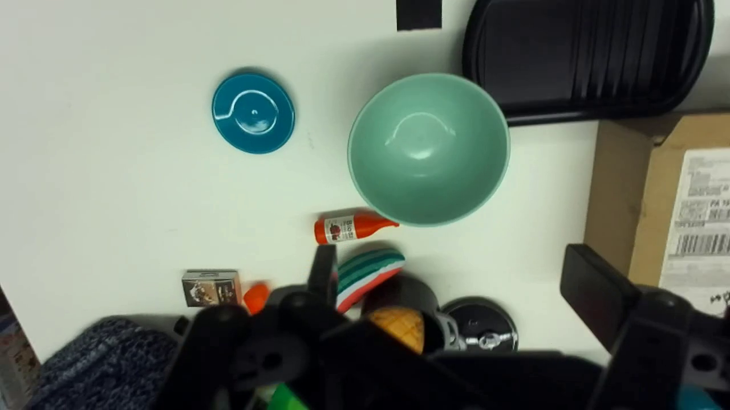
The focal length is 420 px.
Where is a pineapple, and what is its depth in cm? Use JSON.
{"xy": [402, 326], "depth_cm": 52.7}
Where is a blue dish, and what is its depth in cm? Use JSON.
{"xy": [254, 113], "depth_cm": 49.3}
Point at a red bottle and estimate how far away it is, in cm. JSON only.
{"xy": [354, 228], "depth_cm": 53.5}
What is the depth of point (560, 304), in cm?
60.5
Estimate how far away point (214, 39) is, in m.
0.472
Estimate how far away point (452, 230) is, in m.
0.562
